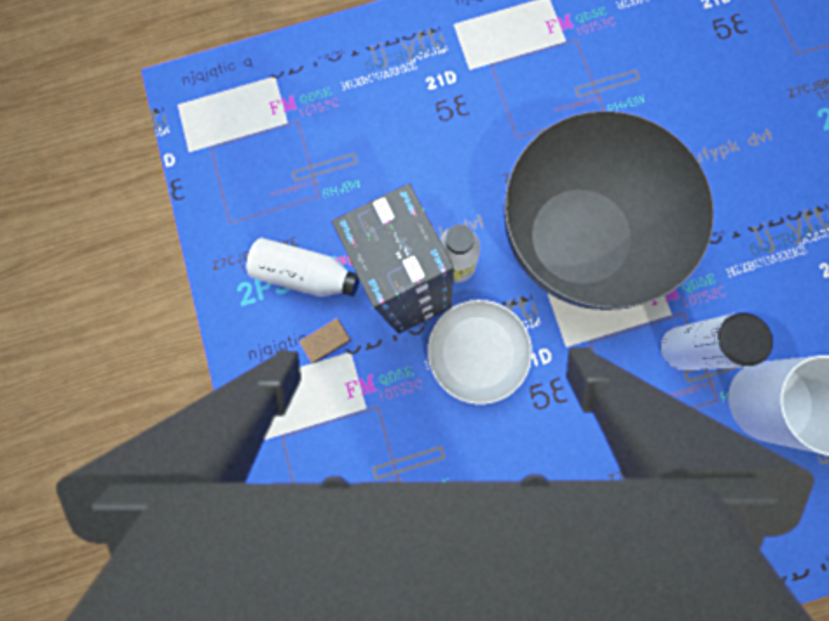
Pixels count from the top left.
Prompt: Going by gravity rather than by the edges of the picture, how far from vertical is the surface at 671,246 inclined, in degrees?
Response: 26 deg.

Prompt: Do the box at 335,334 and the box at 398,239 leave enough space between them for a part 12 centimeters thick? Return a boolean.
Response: False

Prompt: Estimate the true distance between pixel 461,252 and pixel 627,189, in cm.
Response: 25 centimeters.

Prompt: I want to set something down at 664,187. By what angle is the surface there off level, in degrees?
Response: 66 deg.

